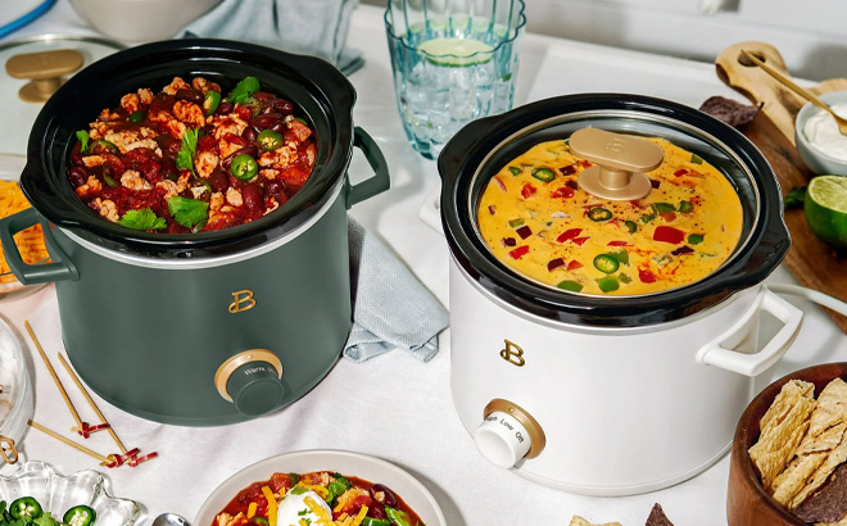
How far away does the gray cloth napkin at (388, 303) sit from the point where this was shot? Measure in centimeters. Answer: 110.1 centimeters
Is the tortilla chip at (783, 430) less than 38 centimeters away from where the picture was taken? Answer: no
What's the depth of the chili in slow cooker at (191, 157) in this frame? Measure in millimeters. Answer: 1017 millimeters
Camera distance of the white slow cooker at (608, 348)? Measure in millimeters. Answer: 884 millimeters
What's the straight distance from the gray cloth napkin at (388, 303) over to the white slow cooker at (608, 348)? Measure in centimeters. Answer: 25.5 centimeters
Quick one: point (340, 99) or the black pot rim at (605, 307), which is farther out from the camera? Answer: point (340, 99)
